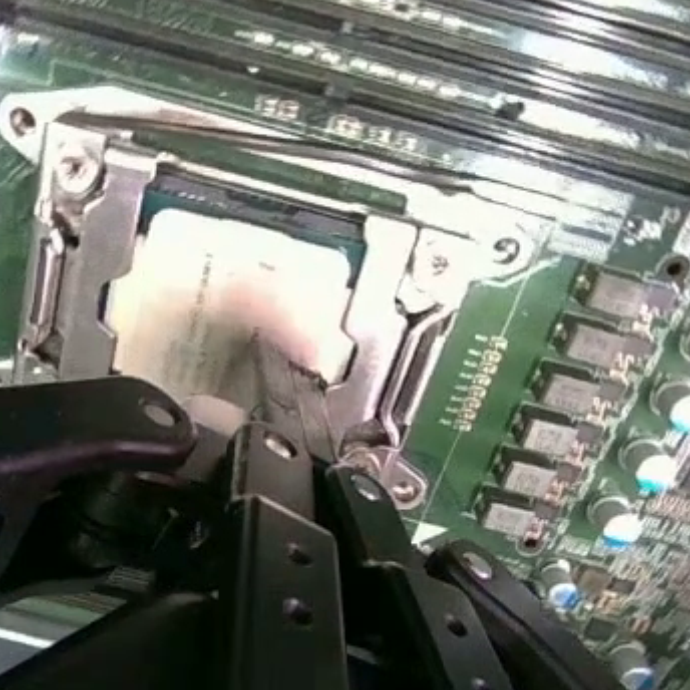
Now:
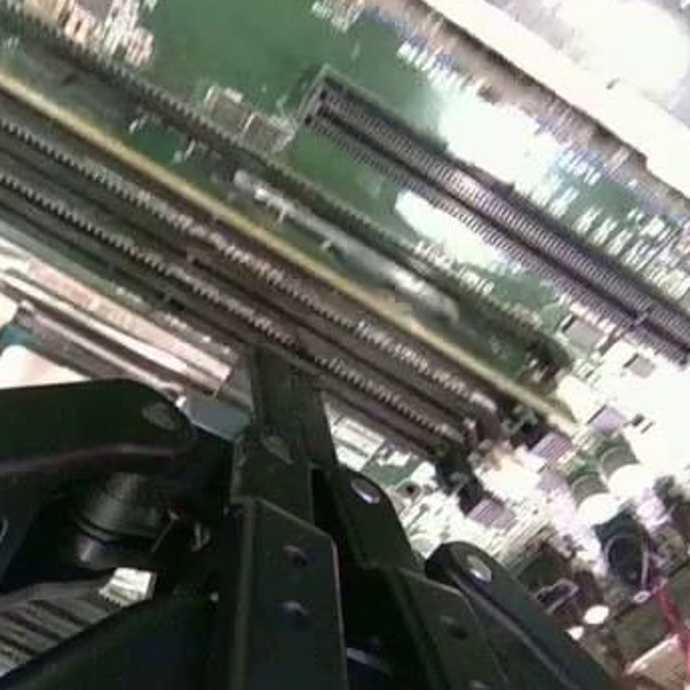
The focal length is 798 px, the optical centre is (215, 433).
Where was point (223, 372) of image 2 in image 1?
[412, 177]
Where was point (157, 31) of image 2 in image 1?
out of view
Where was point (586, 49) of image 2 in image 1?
out of view
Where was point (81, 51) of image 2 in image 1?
out of view
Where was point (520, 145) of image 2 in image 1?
out of view
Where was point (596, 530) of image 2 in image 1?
out of view
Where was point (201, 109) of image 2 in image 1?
out of view
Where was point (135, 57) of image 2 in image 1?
out of view
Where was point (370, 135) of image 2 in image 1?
out of view
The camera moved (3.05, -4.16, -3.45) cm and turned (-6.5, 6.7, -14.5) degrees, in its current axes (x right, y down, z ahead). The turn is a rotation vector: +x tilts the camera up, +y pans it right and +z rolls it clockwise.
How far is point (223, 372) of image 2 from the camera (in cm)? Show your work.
In image 1: (412, 177)
Lens distortion: small
Corrected for the turn = (412, 177) rotated by (6.5, -6.7, 14.5) degrees = (392, 130)
Shift in y = 130 − 372 = -242 px
Pixels from centre = 130 − 433 = -303 px
Depth = (focal length × move down − pixels from centre × move ahead) / shift = (798 × (-4.16) − (-303) × (-3.45)) / (-242) = (-3319.68 − 1045.35) / (-242) = -4365.03 / (-242) = 18.0 cm
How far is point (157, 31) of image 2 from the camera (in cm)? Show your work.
In image 1: out of view, so can't triangulate
Depth by eye ≈ 14.4 cm
